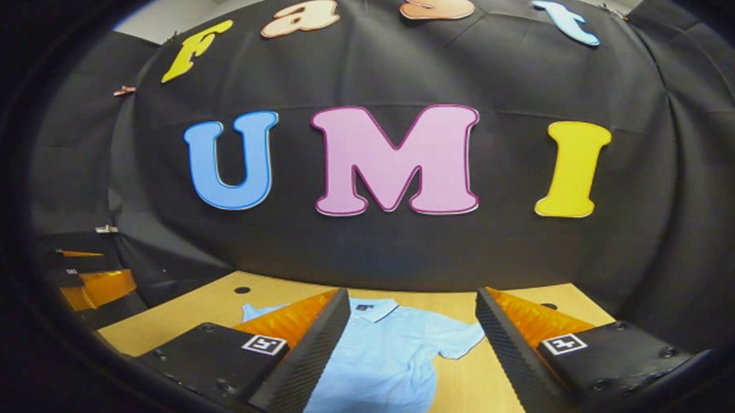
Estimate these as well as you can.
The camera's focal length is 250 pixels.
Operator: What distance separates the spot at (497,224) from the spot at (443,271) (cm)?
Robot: ~20.4 centimeters
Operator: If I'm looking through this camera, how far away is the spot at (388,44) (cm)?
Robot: ~43.8 centimeters
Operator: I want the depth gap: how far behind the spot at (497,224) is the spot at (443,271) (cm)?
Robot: ~8.1 centimeters
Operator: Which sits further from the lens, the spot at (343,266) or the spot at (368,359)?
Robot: the spot at (343,266)
